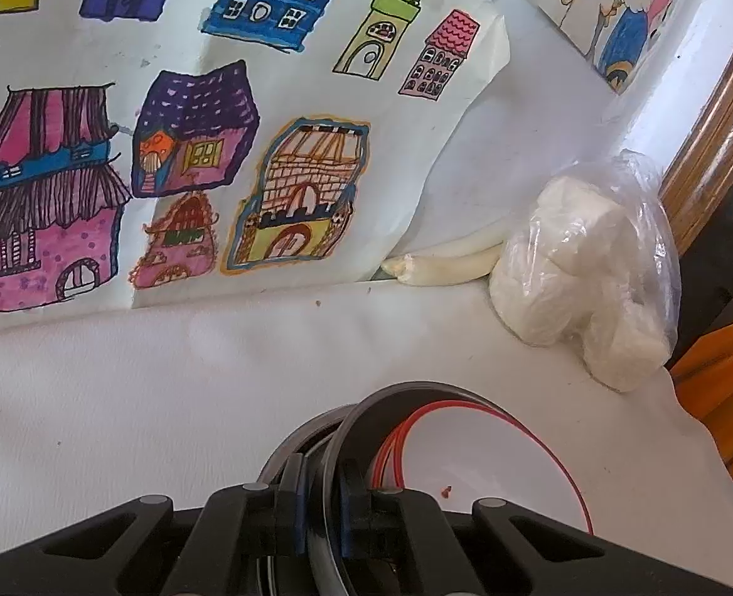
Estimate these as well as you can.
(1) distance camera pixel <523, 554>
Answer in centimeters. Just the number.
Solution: 6.9
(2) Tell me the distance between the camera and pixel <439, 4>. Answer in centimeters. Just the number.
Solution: 21.9
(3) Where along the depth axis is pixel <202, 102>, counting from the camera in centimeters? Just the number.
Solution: 18.2
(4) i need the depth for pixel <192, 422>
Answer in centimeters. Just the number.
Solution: 19.5
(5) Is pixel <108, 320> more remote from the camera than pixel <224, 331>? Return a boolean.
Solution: False
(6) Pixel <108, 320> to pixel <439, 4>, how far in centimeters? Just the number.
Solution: 24.2
